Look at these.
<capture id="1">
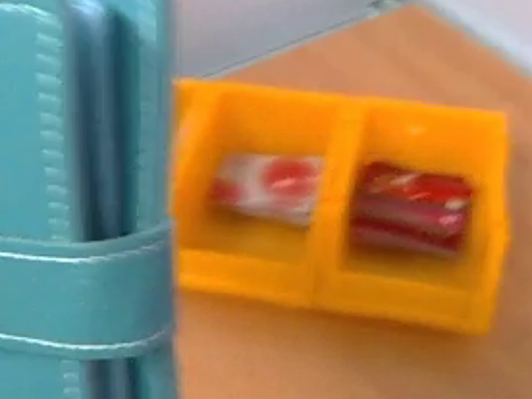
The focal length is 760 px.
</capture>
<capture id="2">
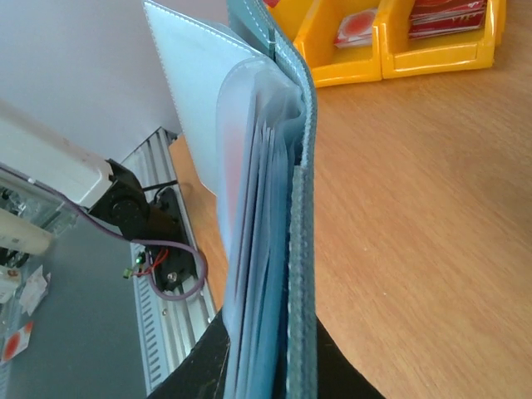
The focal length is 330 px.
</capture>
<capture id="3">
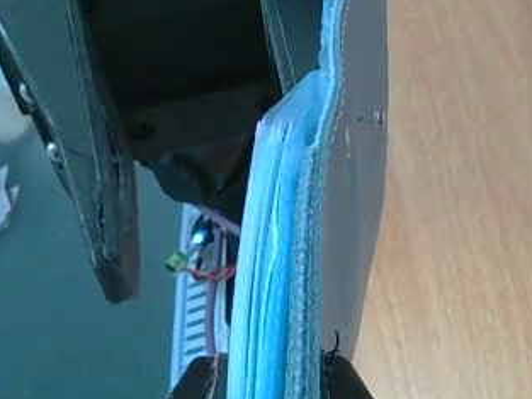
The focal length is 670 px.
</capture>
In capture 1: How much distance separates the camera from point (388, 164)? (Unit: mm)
630 millimetres
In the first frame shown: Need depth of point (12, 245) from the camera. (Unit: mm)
133 millimetres
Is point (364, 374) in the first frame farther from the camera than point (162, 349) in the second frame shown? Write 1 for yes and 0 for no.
1
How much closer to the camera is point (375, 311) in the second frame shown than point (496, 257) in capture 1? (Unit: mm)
192 millimetres
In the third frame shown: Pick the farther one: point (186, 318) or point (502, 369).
point (186, 318)
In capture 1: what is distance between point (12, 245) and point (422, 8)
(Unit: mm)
788 millimetres
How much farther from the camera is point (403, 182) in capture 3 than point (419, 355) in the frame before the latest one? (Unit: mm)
189 millimetres
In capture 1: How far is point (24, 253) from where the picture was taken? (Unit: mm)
132 millimetres
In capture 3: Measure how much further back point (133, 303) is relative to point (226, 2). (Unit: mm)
379 millimetres
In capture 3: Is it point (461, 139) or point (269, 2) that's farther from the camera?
point (461, 139)
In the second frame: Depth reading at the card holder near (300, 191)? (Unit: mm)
68 millimetres
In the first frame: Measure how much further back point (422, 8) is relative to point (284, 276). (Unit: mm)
326 millimetres
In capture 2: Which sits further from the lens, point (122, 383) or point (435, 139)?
point (122, 383)
